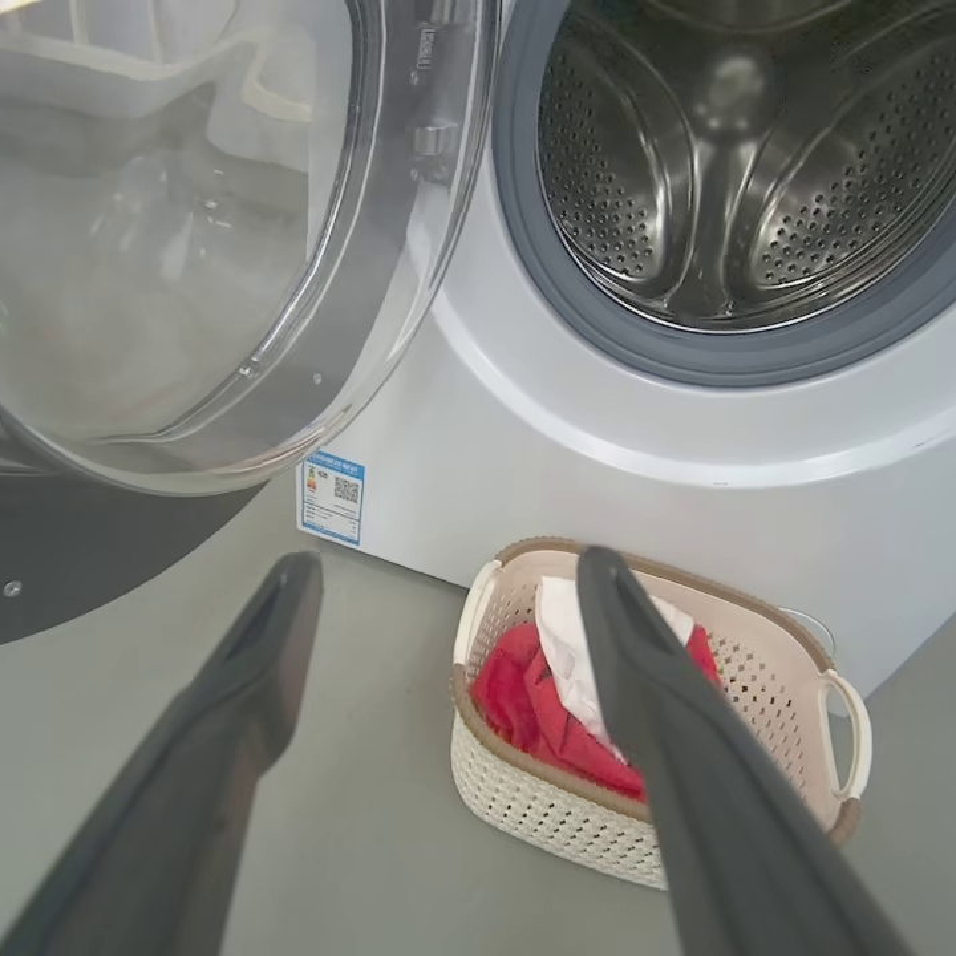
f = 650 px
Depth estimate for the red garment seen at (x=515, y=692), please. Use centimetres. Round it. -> 50 cm
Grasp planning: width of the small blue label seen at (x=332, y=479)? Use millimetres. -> 67 mm
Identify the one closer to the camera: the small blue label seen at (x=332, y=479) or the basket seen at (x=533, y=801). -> the basket
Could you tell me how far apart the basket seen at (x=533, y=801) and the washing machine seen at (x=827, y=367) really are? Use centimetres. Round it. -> 36 cm
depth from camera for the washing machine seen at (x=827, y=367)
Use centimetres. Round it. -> 45 cm
